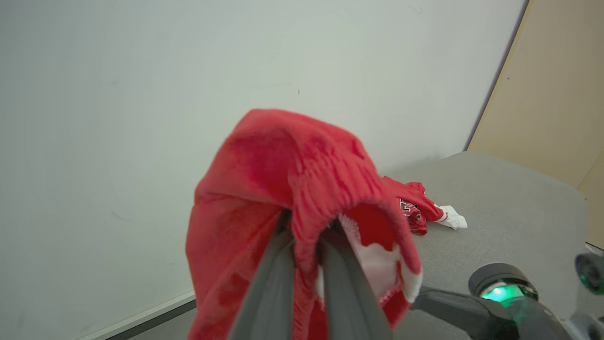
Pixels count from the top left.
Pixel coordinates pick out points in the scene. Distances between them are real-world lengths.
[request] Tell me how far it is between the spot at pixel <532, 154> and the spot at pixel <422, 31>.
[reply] Around 94.3 cm
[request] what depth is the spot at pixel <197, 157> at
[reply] Around 48.0 cm
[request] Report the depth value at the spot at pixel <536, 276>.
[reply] Around 42.4 cm
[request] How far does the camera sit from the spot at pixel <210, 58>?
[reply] Around 41.7 cm
